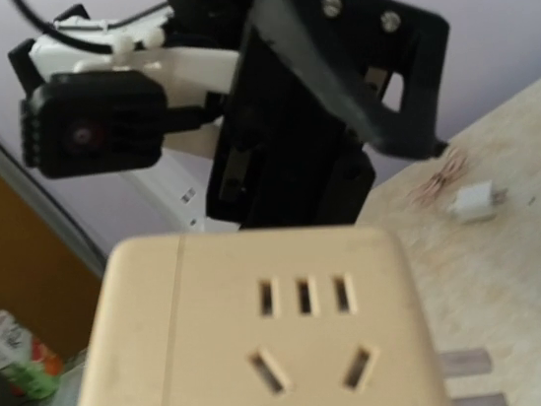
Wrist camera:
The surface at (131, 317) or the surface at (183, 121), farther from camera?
surface at (183, 121)
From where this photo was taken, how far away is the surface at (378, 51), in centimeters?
15.6
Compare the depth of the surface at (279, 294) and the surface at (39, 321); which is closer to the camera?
surface at (279, 294)
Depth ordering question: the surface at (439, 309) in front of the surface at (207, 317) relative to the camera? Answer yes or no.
no
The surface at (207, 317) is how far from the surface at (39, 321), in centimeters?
165.7
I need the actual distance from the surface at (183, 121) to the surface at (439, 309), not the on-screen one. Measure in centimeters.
39.8
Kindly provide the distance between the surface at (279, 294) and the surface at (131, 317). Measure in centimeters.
2.4
